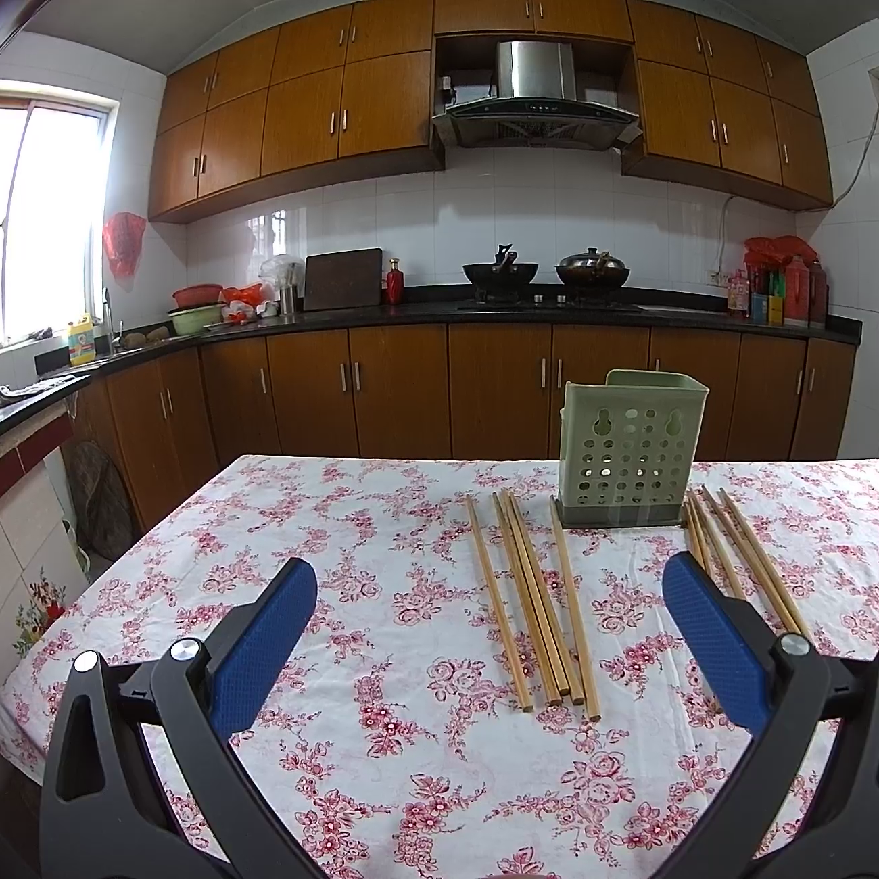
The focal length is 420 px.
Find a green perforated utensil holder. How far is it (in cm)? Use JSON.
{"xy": [630, 449], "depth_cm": 35.8}
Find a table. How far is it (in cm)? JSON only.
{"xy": [330, 541], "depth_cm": 36.3}
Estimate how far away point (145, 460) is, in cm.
116.9
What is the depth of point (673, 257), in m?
1.825
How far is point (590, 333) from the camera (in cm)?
144.3
